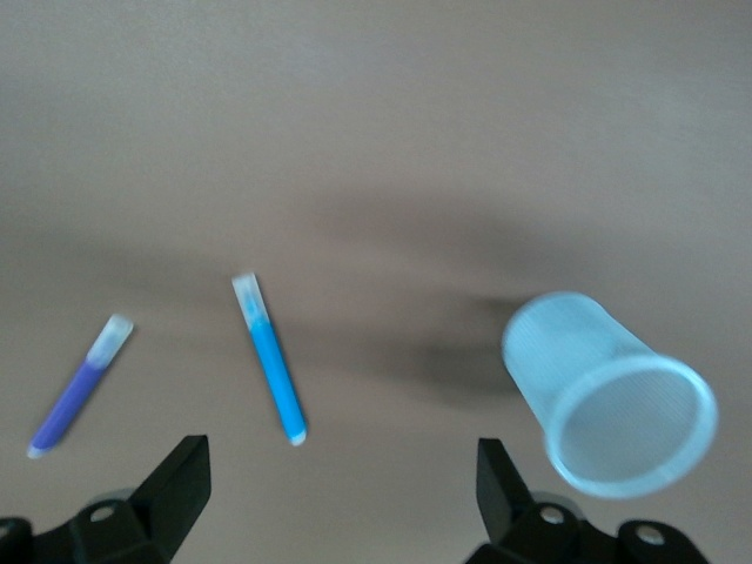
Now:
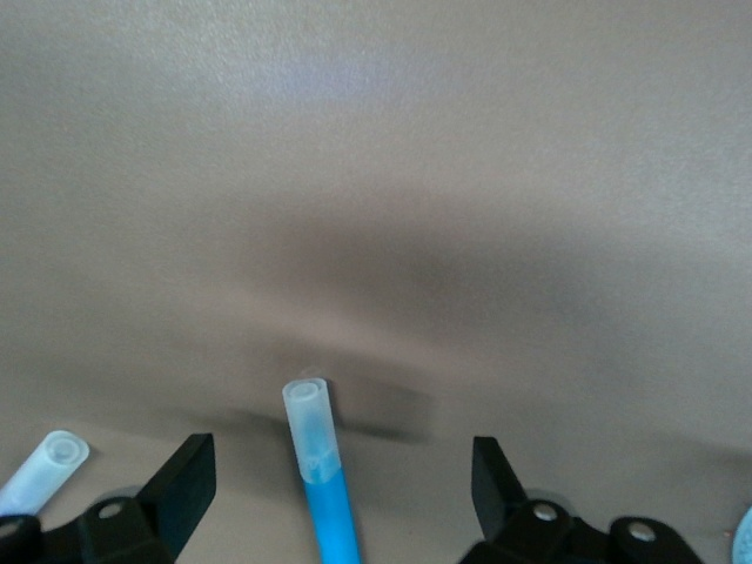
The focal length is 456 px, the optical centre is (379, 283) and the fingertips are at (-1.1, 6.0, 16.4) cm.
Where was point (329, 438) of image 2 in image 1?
[260, 304]
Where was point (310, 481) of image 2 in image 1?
[253, 330]
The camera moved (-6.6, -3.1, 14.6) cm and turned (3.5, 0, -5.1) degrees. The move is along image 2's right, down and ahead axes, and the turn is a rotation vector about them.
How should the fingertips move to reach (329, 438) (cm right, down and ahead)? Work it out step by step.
In image 1: (260, 304)
Lens distortion: small
Corrected for the turn = (260, 304) rotated by (-3.5, 0, 5.1) degrees = (257, 321)
Disparity in y = 321 - 438 = -117 px
Pixels from centre = 321 - 283 = 38 px
Depth = (focal length · move down - pixels from centre · move ahead) / disparity = (456 · (-3.1) - 38 · 14.6) / (-117) = (-1413.6 - 554.8) / (-117) = -1968.4 / (-117) = 16.8 cm
Right of the camera = (x - centre x) · depth / focal length = (329 - 379) · 16.8 / 456 = -1.8 cm
Down from the camera = (y - centre y) · depth / focal length = (438 - 283) · 16.8 / 456 = 5.7 cm
Offset = (right, down, depth) - fingertips = (-1.8, 5.7, 16.8) - (-1.1, 6.0, 16.4) = (-0.7, -0.3, 0.4) cm
Between the fingers? yes
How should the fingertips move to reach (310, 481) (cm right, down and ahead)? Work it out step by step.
In image 1: (253, 330)
Lens distortion: small
Corrected for the turn = (253, 330) rotated by (-3.5, 0, 5.1) degrees = (247, 347)
Disparity in y = 347 - 481 = -134 px
Pixels from centre = 347 - 283 = 64 px
Depth = (focal length · move down - pixels from centre · move ahead) / disparity = (456 · (-3.1) - 64 · 14.6) / (-134) = (-1413.6 - 934.4) / (-134) = -2348 / (-134) = 17.5 cm
Right of the camera = (x - centre x) · depth / focal length = (310 - 379) · 17.5 / 456 = -2.6 cm
Down from the camera = (y - centre y) · depth / focal length = (481 - 283) · 17.5 / 456 = 7.6 cm
Offset = (right, down, depth) - fingertips = (-2.6, 7.6, 17.5) - (-1.1, 6.0, 16.4) = (-1.5, 1.6, 1.1) cm
Between the fingers? maybe
